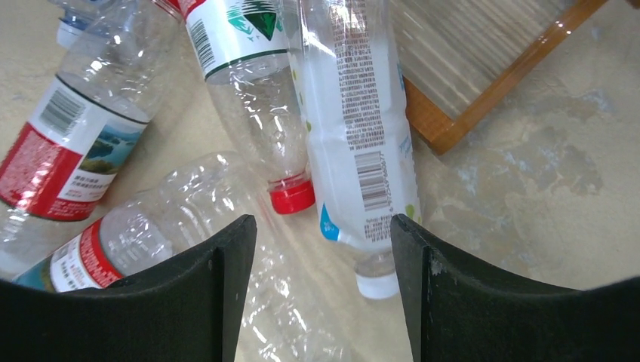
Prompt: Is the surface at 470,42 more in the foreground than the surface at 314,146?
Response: no

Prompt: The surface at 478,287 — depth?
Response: The surface at 478,287 sits about 0.067 m away.

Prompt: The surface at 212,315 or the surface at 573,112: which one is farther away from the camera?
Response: The more distant is the surface at 573,112.

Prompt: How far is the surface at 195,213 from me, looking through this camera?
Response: It's 0.196 m away.

